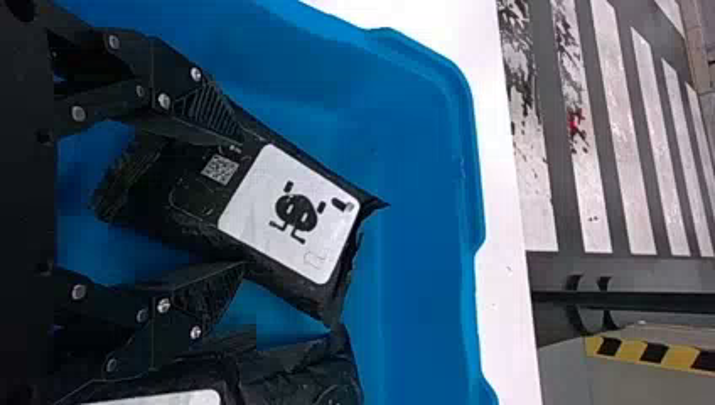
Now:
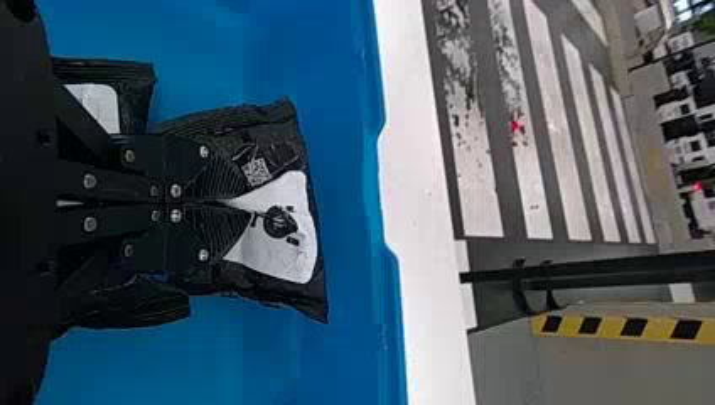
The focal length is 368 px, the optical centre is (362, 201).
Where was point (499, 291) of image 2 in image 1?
[553, 309]
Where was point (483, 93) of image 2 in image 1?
[541, 97]
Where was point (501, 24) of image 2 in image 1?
[564, 20]
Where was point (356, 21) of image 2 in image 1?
[458, 124]
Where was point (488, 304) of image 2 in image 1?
[542, 324]
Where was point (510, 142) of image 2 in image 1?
[569, 149]
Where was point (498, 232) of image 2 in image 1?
[553, 246]
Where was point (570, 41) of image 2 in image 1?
[640, 34]
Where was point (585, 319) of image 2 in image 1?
[649, 346]
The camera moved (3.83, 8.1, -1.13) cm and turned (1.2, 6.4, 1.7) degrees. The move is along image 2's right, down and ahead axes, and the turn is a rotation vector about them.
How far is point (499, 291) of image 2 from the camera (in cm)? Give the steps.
Same point in image 1: (553, 309)
Lens distortion: small
With the camera's turn undone = (553, 309) rotated by (-1.2, -6.4, -1.7) degrees = (507, 307)
Shift in y = 307 − 291 = 16 px
Pixels from centre = 307 − 201 = 106 px
Depth = (focal length × move down − pixels from centre × move ahead) / shift = (368 × 8.1 − 106 × (-1.13)) / 16 = (2980.8 − (-119.78)) / 16 = 3100.58 / 16 = 193.8 cm
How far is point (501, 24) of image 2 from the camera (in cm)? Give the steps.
Same point in image 1: (564, 20)
Lens distortion: small
With the camera's turn undone = (564, 20) rotated by (-1.2, -6.4, -1.7) degrees = (507, 33)
Shift in y = 33 − 24 = 9 px, too small to triangulate
Depth by eye ≈ 268.3 cm
